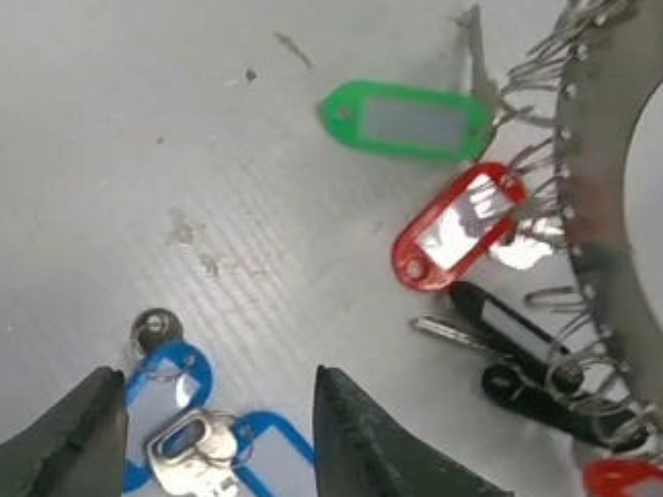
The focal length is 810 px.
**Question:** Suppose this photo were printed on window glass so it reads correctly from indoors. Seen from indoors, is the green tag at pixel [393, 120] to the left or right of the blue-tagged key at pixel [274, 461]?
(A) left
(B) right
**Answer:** (B) right

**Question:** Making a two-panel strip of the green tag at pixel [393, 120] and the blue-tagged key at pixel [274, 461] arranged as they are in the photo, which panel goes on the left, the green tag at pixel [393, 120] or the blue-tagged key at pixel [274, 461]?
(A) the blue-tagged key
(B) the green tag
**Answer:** (A) the blue-tagged key

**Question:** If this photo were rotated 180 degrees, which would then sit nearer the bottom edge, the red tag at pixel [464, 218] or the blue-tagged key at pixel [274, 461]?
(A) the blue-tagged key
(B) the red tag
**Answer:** (B) the red tag

